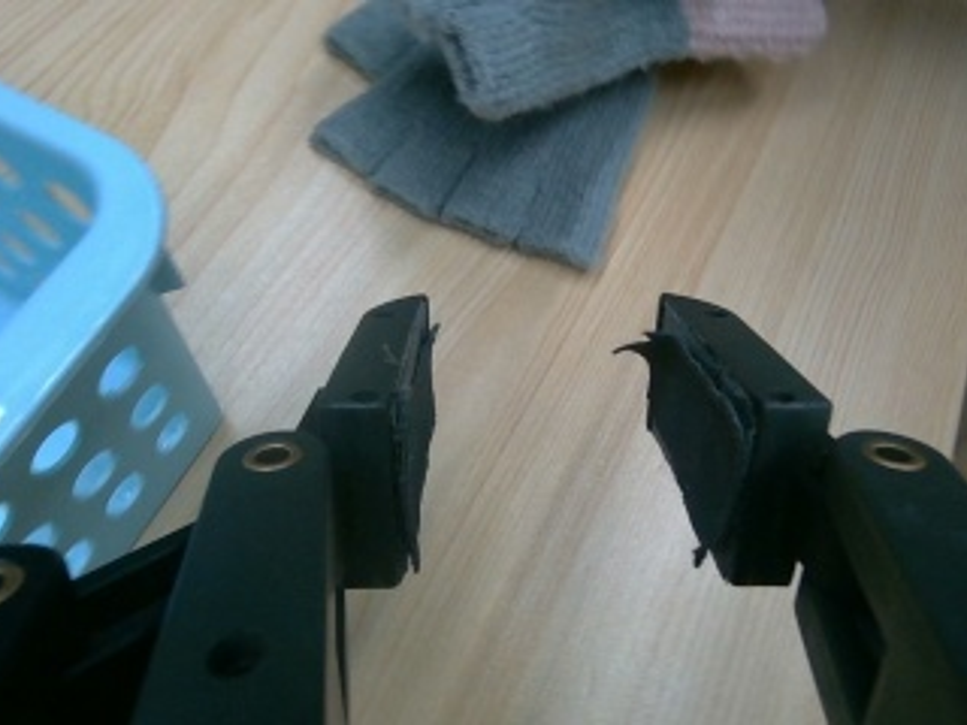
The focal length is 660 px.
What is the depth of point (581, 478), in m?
0.17
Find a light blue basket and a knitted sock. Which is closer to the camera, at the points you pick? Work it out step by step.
Light blue basket: pixel (37, 415), depth ≈ 7.8 cm
Knitted sock: pixel (515, 179), depth ≈ 20.1 cm
Depths: 7.8 < 20.1
Closer to the camera: light blue basket
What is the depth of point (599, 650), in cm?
14.9
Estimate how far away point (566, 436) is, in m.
0.17
